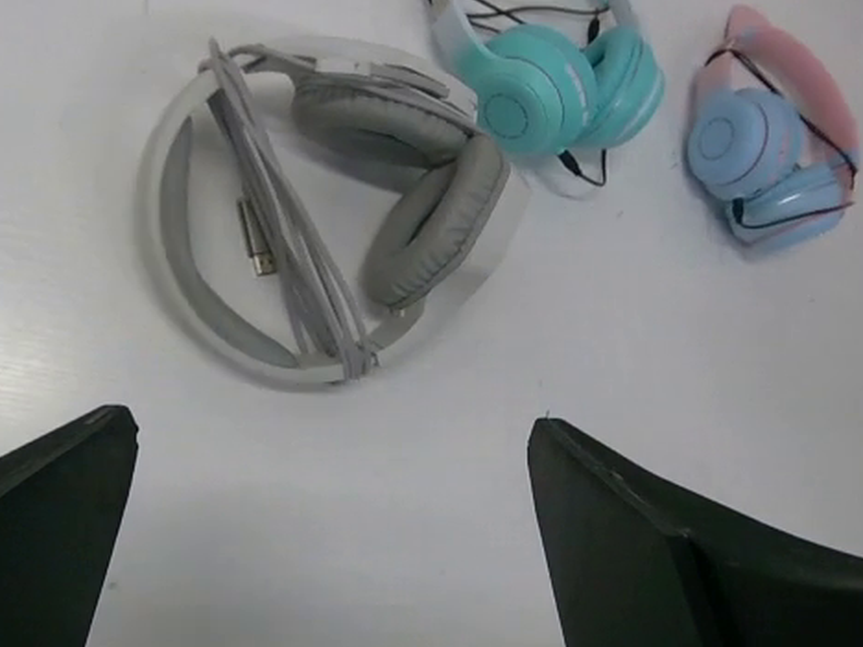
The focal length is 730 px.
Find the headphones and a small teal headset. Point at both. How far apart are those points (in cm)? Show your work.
Headphones: pixel (749, 135), depth ≈ 55.0 cm
Small teal headset: pixel (552, 98), depth ≈ 46.2 cm
Offset across the image ≈ 17.6 cm
Depth offset = 55.0 - 46.2 = 8.8 cm
Straight-line distance = √(offset across the image² + depth offset²) = √(17.6² + 8.8²) = 19.7 cm
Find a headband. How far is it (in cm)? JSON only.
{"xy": [753, 35], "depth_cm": 62.7}
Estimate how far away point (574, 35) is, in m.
0.569
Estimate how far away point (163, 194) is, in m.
0.383
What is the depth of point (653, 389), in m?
0.564
